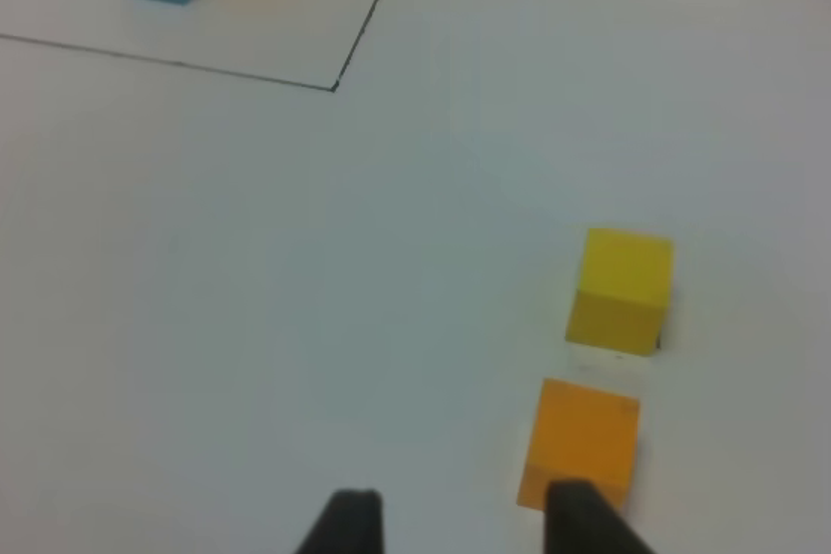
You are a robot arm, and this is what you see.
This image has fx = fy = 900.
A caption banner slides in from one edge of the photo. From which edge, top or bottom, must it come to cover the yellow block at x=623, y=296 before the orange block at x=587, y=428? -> top
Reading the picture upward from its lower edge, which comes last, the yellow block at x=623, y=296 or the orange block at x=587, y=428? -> the yellow block
